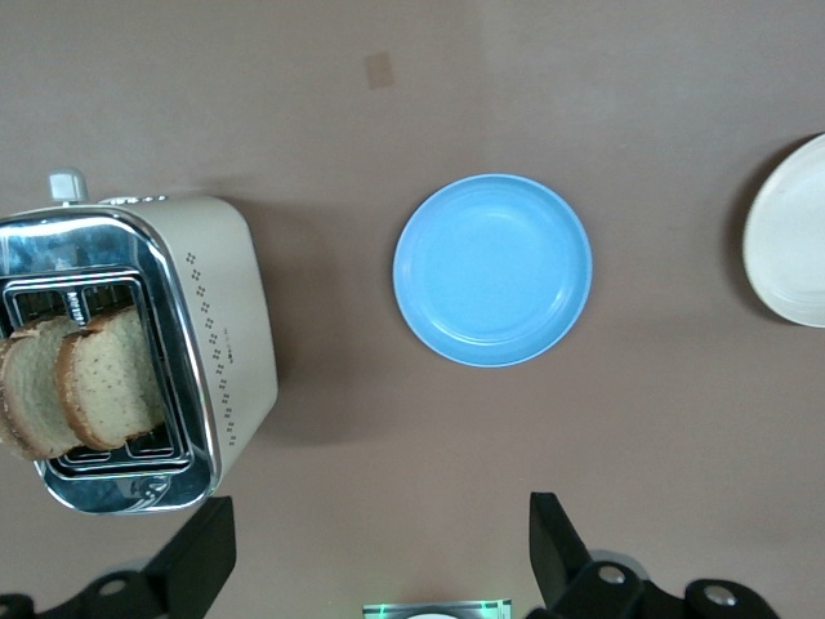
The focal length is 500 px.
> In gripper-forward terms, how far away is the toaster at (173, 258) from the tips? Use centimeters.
I'd say 20.4cm.
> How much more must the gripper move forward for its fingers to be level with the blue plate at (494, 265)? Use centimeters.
Approximately 36.3cm.
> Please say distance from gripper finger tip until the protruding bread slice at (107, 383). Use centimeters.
I estimate 29.5cm.
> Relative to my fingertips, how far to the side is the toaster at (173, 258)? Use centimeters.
It comes to 16.7cm to the left.
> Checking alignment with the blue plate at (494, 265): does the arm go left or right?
Right, I think.
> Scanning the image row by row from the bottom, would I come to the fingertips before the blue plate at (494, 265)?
Yes.
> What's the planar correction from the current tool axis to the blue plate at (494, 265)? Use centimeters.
You'd move 9.0cm to the right and 8.2cm up.
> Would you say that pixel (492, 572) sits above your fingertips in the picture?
No.
